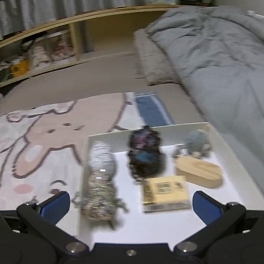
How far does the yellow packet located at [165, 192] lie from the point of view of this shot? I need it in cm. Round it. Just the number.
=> 29
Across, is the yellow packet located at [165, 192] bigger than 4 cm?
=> yes
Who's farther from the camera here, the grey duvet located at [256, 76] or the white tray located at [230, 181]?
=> grey duvet
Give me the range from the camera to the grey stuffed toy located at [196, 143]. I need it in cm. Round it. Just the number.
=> 37
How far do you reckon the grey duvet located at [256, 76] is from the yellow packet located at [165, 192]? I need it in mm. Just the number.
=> 383
